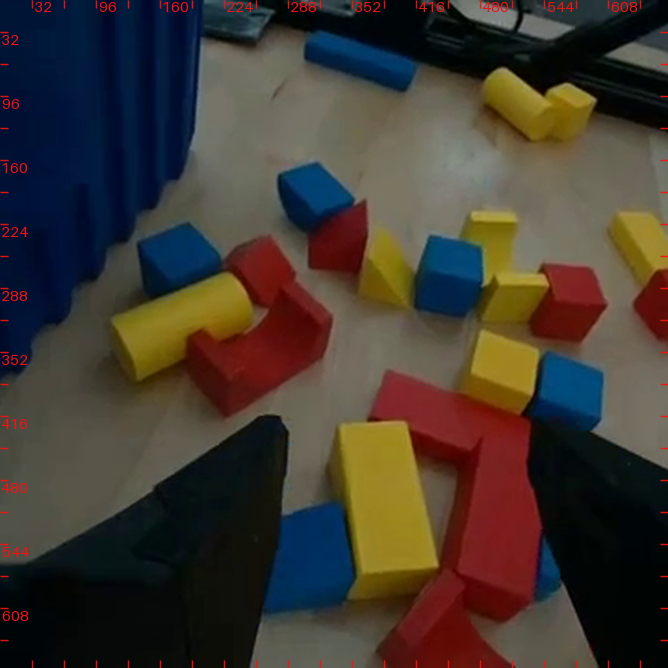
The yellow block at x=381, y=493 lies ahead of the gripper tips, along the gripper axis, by 98 millimetres.
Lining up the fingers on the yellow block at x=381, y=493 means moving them 1 millimetre to the left and 77 millimetres down.
